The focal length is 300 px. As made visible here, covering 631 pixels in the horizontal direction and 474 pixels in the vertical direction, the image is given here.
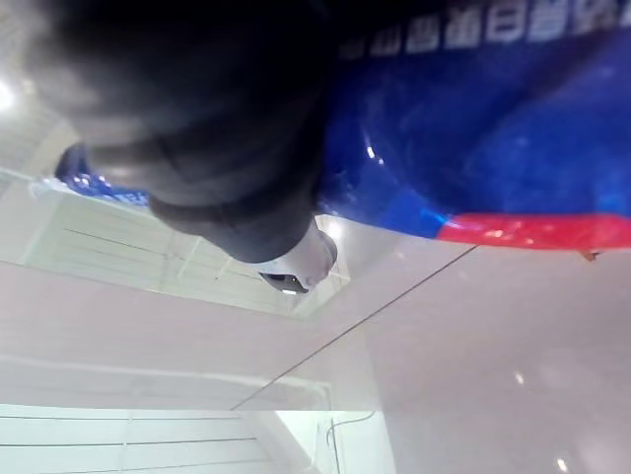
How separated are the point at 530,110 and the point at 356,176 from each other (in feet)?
0.107

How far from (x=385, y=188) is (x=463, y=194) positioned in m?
0.015

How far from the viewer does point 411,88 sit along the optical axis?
0.051 m

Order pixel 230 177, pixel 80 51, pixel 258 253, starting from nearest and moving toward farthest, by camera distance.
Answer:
pixel 80 51 → pixel 230 177 → pixel 258 253

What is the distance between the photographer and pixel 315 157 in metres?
0.067

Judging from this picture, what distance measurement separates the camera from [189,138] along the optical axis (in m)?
0.054

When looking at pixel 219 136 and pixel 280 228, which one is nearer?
pixel 219 136

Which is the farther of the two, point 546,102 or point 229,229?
point 229,229

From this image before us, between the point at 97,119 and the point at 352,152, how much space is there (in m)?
0.047

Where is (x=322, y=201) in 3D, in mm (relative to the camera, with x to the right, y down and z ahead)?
(4, -12, 77)

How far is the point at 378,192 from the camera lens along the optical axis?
0.221 feet

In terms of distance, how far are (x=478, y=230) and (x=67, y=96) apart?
76 mm

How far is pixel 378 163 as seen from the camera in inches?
2.48

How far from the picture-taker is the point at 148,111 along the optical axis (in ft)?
0.158

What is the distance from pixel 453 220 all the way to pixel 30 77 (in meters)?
0.076

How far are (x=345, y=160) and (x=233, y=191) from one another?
0.084 ft

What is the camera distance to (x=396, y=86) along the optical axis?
0.052 metres

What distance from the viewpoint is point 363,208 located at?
0.238ft

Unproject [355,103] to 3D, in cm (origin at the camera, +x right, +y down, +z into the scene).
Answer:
(0.9, -2.8, 5.8)

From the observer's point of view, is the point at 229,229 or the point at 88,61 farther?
the point at 229,229

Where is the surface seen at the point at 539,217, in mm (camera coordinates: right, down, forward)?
(43, -6, 55)

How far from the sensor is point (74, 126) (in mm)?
51

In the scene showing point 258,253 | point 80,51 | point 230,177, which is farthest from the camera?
point 258,253
